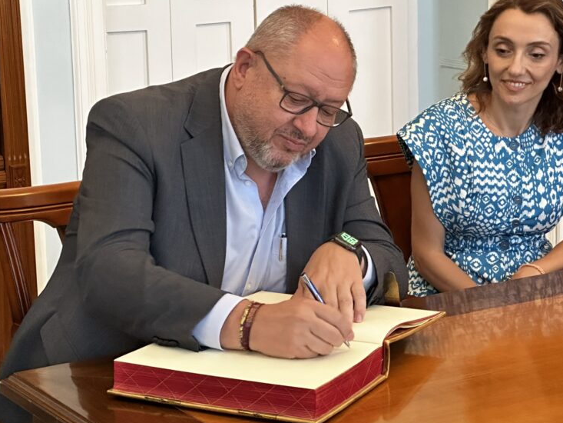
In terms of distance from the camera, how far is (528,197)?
2.71 m

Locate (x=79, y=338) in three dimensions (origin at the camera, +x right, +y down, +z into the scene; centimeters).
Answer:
(-33, 21, 185)

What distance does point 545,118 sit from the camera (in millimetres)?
2768

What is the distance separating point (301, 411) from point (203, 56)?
10.5 ft

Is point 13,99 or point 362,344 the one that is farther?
point 13,99

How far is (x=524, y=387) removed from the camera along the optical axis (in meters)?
1.57

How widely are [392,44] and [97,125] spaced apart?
322 centimetres

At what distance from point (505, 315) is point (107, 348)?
2.15ft

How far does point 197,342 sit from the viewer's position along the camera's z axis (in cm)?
162

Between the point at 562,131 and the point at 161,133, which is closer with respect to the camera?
the point at 161,133

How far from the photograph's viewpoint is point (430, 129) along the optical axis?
268 centimetres

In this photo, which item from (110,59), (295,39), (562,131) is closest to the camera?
(295,39)

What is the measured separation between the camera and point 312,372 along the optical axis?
4.89 ft

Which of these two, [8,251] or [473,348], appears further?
[8,251]

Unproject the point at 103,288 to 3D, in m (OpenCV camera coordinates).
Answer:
(-0.27, 0.12, 1.75)

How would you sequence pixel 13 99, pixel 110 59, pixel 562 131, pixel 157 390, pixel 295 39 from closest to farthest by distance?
1. pixel 157 390
2. pixel 295 39
3. pixel 562 131
4. pixel 13 99
5. pixel 110 59

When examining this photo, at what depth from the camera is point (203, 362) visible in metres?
1.55

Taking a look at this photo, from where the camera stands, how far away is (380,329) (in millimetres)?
1699

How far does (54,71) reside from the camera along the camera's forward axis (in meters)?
3.76

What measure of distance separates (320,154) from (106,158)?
41cm

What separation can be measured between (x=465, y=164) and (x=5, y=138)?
1.61 m

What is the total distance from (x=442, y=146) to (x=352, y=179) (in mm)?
648

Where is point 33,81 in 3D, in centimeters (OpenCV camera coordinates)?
(-80, -42, 366)
